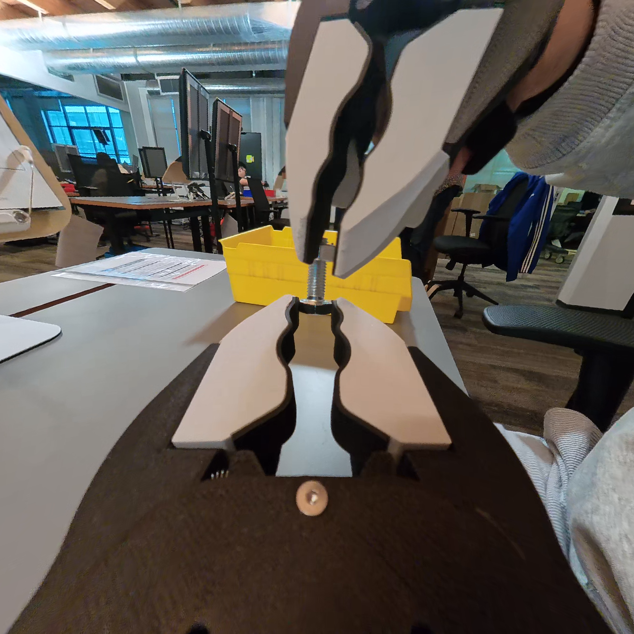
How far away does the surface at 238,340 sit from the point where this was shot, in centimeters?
9.6cm.
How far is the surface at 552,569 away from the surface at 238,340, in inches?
3.6in.
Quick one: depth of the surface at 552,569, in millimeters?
45mm.
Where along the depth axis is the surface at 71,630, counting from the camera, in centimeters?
3.7cm.
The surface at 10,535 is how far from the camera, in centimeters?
14.7cm.
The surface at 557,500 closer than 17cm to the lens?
No.
